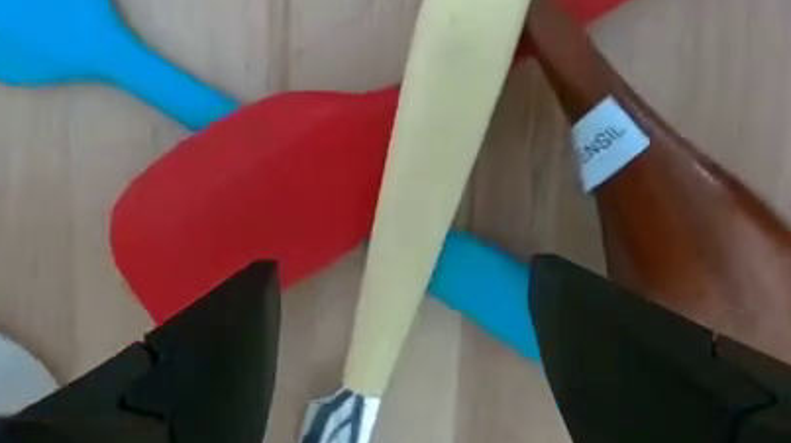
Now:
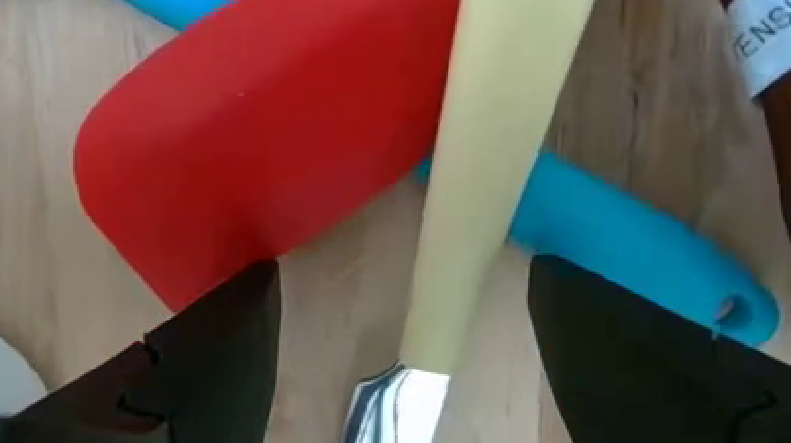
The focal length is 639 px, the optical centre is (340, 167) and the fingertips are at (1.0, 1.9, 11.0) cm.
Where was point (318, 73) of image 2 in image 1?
[286, 170]
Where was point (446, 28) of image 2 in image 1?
[381, 143]
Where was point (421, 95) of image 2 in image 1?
[364, 188]
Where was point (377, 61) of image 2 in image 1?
[330, 164]
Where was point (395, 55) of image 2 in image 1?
[343, 160]
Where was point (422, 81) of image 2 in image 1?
[366, 178]
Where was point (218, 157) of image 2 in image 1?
[209, 227]
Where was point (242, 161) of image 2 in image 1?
[226, 231]
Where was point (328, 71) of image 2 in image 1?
[294, 169]
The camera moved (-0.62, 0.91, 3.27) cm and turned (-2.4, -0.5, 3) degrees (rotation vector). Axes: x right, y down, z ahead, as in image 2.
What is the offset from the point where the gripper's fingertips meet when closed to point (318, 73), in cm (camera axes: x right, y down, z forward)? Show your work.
Match in image 1: (286, 170)
Lens distortion: small
Corrected for the turn = (286, 170) rotated by (2.4, 0.5, -3) degrees = (291, 146)
Disparity in y = 146 − 73 = 73 px
Pixels from centre = 146 − 167 = -21 px
Depth = (focal length × move down − pixels from centre × move ahead) / disparity = (639 × 0.91 − (-21) × 3.27) / 73 = (581.49 − (-68.67)) / 73 = 650.16 / 73 = 8.9 cm
Right of the camera = (x − centre x) × depth / focal length = (318 − 340) × 8.9 / 639 = -0.3 cm
Down from the camera = (y − centre y) × depth / focal length = (73 − 167) × 8.9 / 639 = -1.3 cm
From the fingertips = (right, down, depth) − fingertips = (-0.3, -1.3, 8.9) − (1.0, 1.9, 11.0) = (-1.3, -3.2, -2.1) cm
Between the fingers? no
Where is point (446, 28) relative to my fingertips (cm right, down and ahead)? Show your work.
Match in image 1: (381, 143)
Lens distortion: small
Corrected for the turn = (381, 143) rotated by (2.4, 0.5, -3) degrees = (385, 114)
Disparity in y = 114 − 28 = 86 px
Pixels from centre = 114 − 167 = -53 px
Depth = (focal length × move down − pixels from centre × move ahead) / disparity = (639 × 0.91 − (-53) × 3.27) / 86 = (581.49 − (-173.31)) / 86 = 754.8 / 86 = 8.8 cm
Right of the camera = (x − centre x) × depth / focal length = (446 − 340) × 8.8 / 639 = 1.5 cm
Down from the camera = (y − centre y) × depth / focal length = (28 − 167) × 8.8 / 639 = -1.9 cm
From the fingertips = (right, down, depth) − fingertips = (1.5, -1.9, 8.8) − (1.0, 1.9, 11.0) = (0.5, -3.8, -2.2) cm
Between the fingers? no
